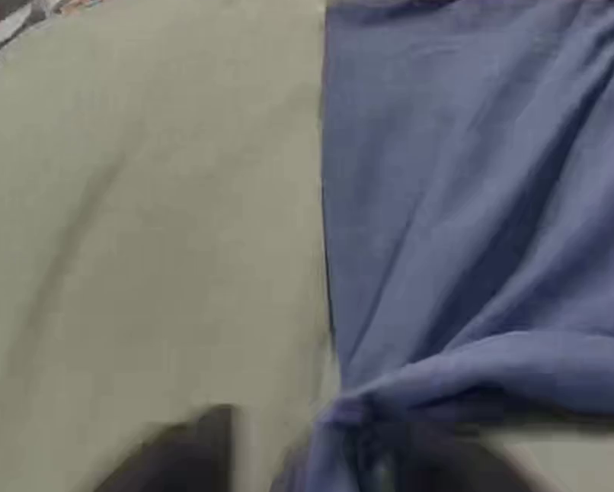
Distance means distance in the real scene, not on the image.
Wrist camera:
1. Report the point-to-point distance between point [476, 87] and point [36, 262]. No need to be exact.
Best guess: 29 centimeters.
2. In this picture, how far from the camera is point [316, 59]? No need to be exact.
Estimated at 34 centimeters.
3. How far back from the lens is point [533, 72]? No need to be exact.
About 26 centimeters.
